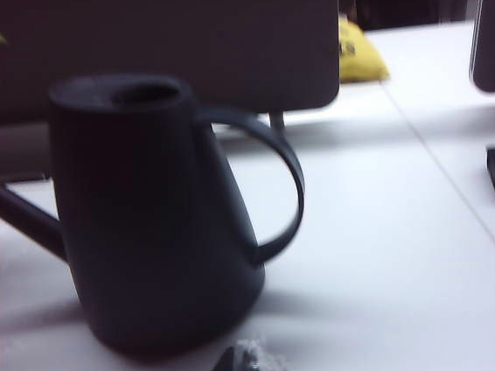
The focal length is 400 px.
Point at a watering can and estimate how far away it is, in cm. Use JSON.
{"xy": [155, 216], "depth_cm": 24.6}
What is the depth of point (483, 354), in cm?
26.1
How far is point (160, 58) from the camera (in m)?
0.59
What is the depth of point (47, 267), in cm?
39.0
